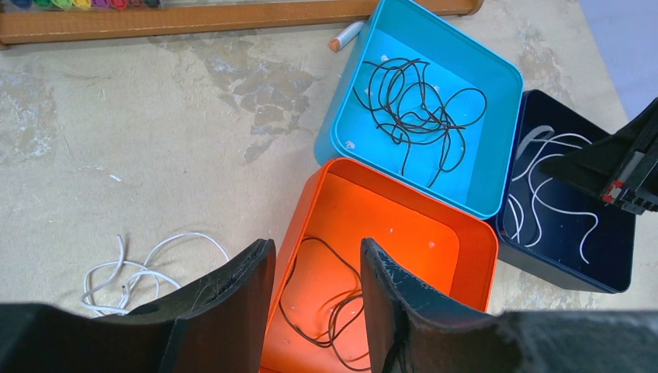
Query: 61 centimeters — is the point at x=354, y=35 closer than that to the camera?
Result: Yes.
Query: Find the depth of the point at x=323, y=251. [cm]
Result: 31.5 centimeters.
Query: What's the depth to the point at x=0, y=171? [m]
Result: 0.249 meters.
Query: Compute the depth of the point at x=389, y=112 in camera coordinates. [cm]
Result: 36.4 centimeters.
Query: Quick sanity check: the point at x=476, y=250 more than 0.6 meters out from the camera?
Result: No.
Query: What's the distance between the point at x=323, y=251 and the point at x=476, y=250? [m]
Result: 0.156 meters.
